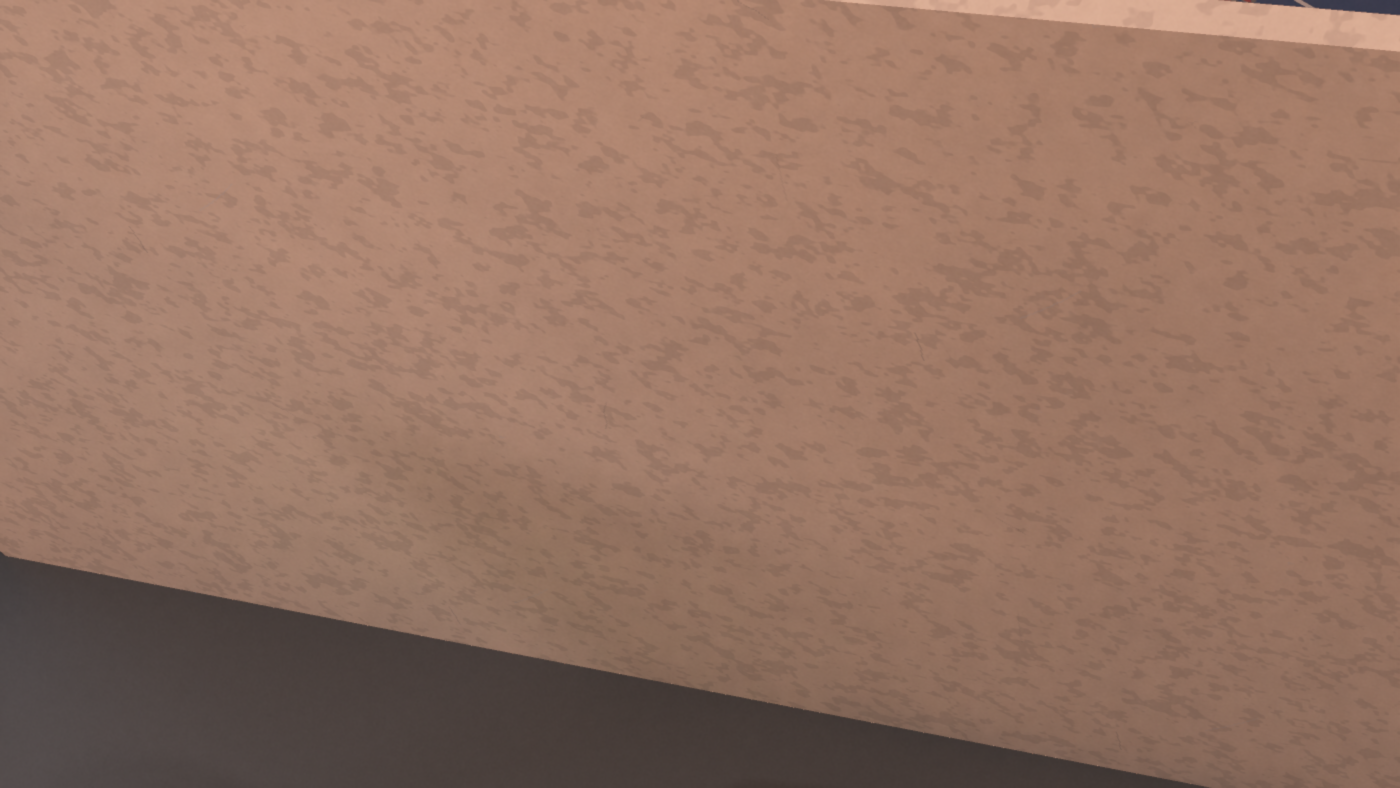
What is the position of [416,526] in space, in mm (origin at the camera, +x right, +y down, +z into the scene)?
(-49, 23, 559)

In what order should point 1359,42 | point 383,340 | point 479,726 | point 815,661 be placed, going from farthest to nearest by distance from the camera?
point 479,726, point 815,661, point 383,340, point 1359,42

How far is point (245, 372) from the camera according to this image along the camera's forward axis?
1.715 ft

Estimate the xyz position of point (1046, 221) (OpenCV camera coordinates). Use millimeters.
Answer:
(42, -21, 394)

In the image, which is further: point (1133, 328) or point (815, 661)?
point (815, 661)

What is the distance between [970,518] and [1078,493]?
0.024m

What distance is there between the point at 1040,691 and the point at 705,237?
5.33 inches

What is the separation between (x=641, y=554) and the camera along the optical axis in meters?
0.535

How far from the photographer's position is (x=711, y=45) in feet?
1.259

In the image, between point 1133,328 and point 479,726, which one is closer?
point 1133,328

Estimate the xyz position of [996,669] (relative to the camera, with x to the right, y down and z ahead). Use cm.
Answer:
(4.8, 4.5, 52.8)

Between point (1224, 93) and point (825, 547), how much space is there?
0.543 feet

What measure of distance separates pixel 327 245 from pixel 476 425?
0.171 ft

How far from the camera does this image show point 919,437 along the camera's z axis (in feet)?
1.510

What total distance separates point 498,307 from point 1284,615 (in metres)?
0.123

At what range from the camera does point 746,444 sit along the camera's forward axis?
48.2 cm

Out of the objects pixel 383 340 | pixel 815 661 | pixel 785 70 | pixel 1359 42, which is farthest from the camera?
pixel 815 661

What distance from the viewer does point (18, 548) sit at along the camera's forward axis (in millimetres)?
644

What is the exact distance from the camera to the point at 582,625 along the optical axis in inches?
22.64

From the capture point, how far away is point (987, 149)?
38.4 cm

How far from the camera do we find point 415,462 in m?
0.533

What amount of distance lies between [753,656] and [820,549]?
0.186ft
